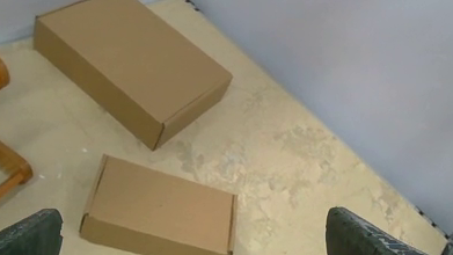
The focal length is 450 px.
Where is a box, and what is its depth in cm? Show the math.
Pixel: (110, 45)
Edges: (67, 6), (197, 116)
Apparent span = √((197 − 67)² + (116 − 6)²) = 170 px
Actual span ≈ 26.7 cm
Depth = focal length × actual span ÷ apparent span = 450 × 26.7 ÷ 170 = 70.7 cm
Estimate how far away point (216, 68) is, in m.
0.744
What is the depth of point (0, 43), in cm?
69.1
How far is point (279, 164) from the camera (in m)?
0.749
